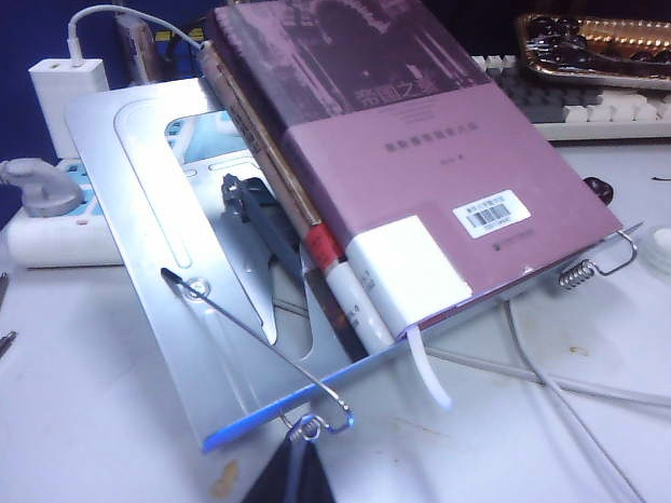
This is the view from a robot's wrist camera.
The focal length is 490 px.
What depth does the camera see the point at <237, 38> at, in m? A rough figure will do. Answer: Maybe 0.27 metres.
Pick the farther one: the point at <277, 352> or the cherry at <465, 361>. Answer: There isn't a cherry in this view.
the point at <227, 326> vs the point at <307, 55>, which is further away Answer: The more distant is the point at <307, 55>.
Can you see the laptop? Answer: no
Do you see a metal stand anywhere? Answer: yes
